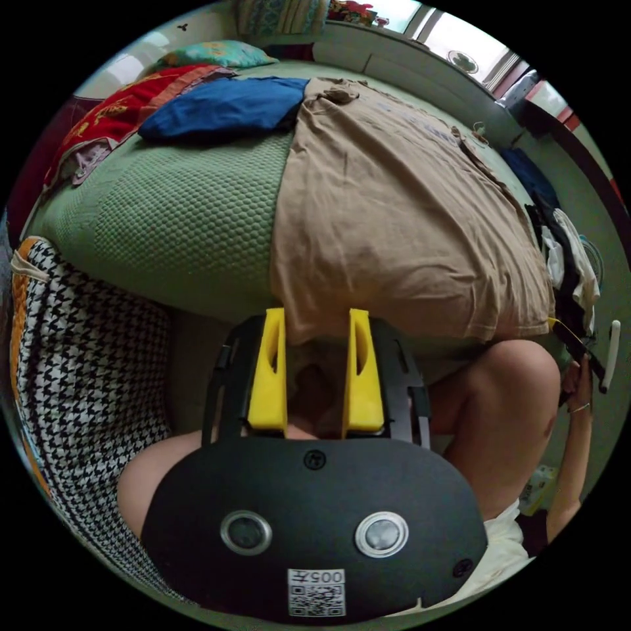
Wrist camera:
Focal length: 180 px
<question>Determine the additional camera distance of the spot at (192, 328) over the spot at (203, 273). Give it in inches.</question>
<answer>around 13.9 inches</answer>
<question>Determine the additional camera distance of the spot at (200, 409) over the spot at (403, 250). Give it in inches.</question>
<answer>around 12.3 inches</answer>
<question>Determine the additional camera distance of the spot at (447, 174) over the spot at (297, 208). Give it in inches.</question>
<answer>around 2.2 inches</answer>
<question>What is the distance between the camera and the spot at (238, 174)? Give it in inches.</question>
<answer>around 5.3 inches</answer>
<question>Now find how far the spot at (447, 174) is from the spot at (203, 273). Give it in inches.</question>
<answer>around 14.6 inches</answer>
